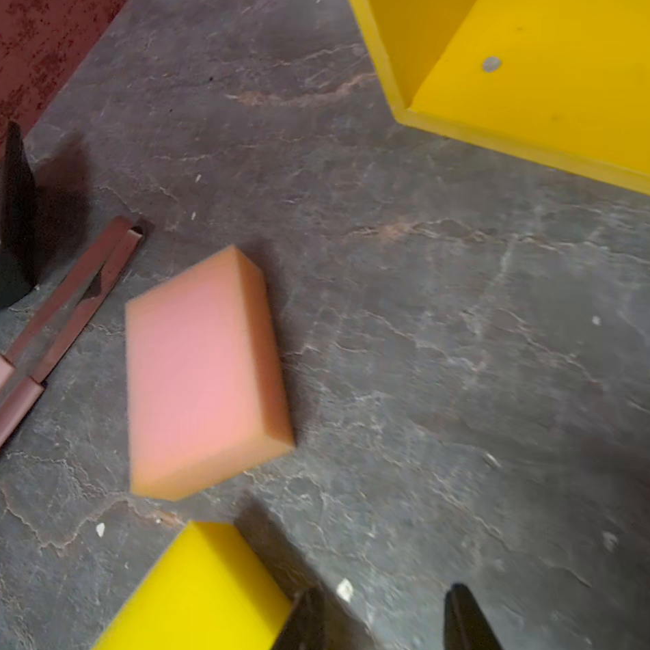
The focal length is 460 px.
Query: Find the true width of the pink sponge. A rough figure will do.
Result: Around 77 mm across.
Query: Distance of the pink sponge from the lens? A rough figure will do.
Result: It's about 210 mm away.
